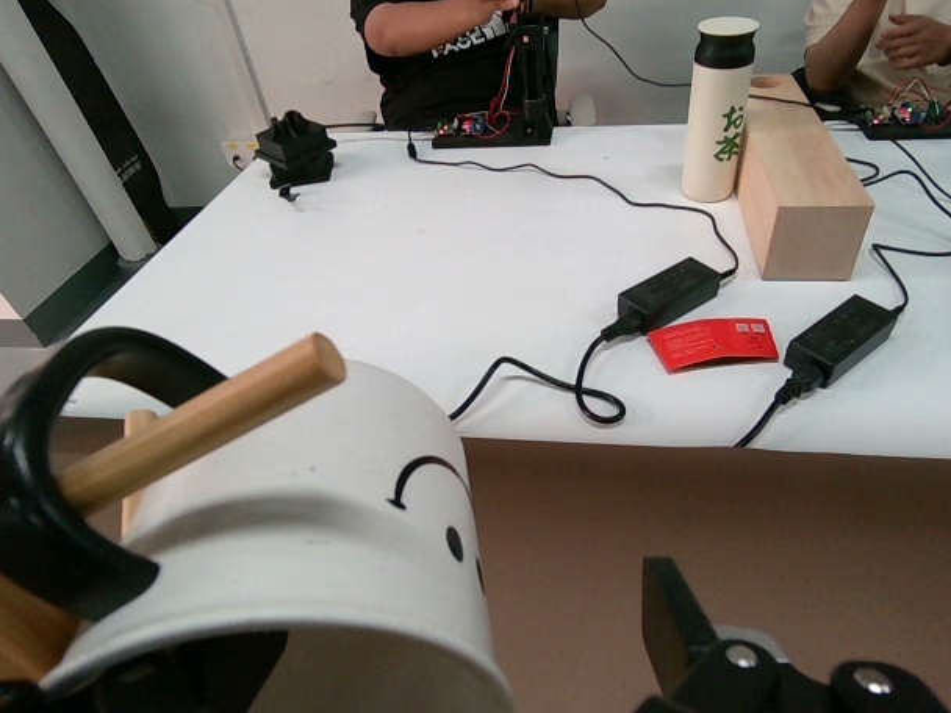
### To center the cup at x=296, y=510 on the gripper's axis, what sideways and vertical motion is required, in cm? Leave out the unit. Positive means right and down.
[-3.0, -3.4]

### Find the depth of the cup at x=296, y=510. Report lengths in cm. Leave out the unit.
11.7

